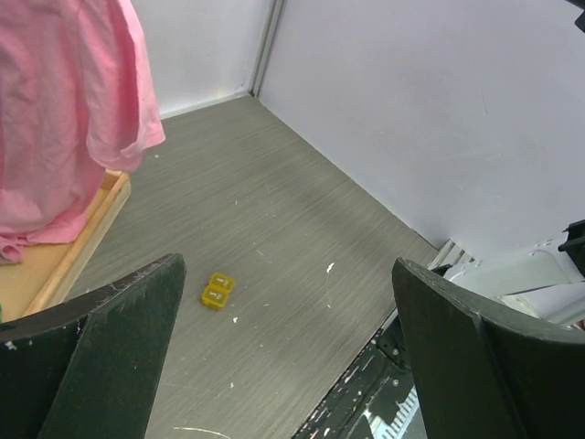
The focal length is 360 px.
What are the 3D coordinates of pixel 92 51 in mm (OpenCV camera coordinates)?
(-202, -171, 357)

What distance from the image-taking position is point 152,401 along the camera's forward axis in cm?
11.5

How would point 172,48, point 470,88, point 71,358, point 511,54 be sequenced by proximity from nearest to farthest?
point 71,358, point 511,54, point 470,88, point 172,48

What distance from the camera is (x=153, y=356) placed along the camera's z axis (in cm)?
11.5

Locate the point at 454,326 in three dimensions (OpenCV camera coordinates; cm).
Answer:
(4.2, 2.7, 9.3)

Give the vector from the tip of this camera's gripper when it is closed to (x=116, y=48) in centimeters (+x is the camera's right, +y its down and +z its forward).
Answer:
(-17.3, -18.9, 20.2)

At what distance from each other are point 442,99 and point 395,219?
0.303m

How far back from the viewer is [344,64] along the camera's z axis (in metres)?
0.900

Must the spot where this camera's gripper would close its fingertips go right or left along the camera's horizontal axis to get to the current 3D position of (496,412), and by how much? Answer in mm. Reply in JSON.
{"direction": "right", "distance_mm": 46}

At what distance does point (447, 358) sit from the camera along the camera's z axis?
0.097 meters

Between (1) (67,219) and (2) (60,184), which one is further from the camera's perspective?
(1) (67,219)

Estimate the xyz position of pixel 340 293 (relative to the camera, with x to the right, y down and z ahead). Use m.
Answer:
(0.095, 0.144, 0.718)

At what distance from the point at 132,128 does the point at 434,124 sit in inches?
26.19

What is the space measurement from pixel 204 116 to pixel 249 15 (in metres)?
0.283

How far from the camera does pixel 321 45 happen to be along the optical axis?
916 millimetres

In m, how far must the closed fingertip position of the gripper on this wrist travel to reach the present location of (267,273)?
0.554

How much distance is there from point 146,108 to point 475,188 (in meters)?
0.732

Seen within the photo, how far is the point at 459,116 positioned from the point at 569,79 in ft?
0.644

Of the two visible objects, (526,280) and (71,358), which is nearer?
(71,358)

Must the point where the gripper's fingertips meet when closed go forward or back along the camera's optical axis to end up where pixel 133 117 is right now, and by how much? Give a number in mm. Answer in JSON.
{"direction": "forward", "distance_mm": 252}

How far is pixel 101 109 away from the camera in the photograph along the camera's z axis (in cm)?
39.5

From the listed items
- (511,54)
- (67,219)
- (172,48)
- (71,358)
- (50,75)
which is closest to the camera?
(71,358)

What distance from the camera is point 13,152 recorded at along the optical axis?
481 mm

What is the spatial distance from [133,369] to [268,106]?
1055 mm

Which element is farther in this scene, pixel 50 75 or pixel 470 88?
pixel 470 88

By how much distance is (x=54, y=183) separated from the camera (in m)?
0.498

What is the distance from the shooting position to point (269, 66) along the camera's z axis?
1.052 meters
